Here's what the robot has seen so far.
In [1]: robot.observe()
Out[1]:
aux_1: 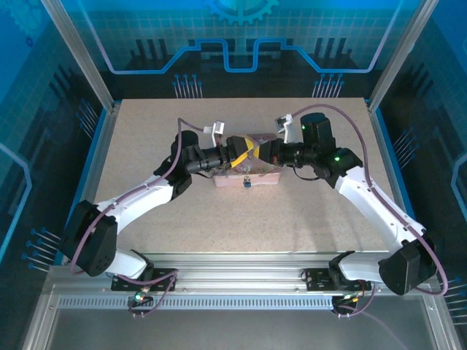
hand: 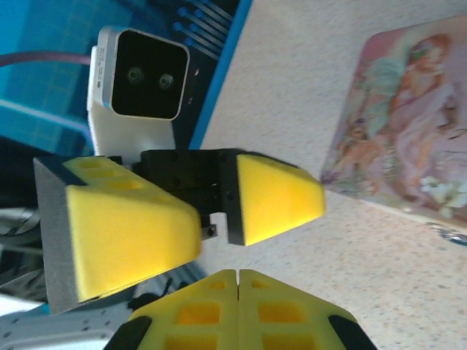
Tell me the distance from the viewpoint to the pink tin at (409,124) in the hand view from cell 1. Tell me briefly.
Roughly 256 millimetres.
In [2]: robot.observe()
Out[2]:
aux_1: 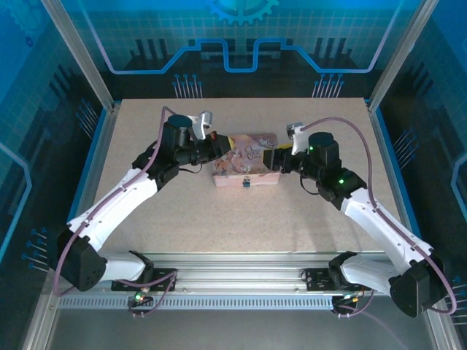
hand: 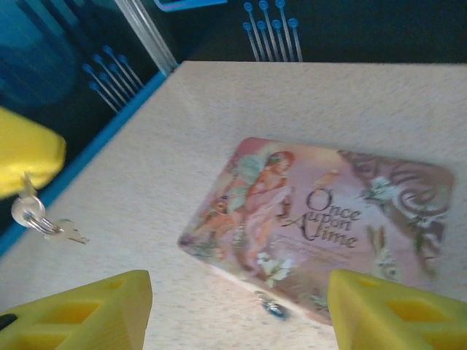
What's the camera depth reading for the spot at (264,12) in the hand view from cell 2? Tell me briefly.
That's 565 millimetres.
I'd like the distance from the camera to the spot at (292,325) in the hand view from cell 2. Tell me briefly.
Roughly 317 millimetres.
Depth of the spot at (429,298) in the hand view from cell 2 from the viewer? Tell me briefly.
Roughly 70 millimetres.
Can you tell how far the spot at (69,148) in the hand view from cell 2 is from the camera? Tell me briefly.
I'd estimate 715 millimetres.
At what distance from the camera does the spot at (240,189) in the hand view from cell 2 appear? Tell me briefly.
Around 347 millimetres.
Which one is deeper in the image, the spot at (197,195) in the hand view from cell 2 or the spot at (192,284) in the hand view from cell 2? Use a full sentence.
It's the spot at (197,195) in the hand view from cell 2.
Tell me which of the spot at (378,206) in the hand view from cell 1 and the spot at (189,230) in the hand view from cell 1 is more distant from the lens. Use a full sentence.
The spot at (378,206) in the hand view from cell 1 is further.
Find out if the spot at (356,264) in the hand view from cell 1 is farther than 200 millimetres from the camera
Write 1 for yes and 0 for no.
1
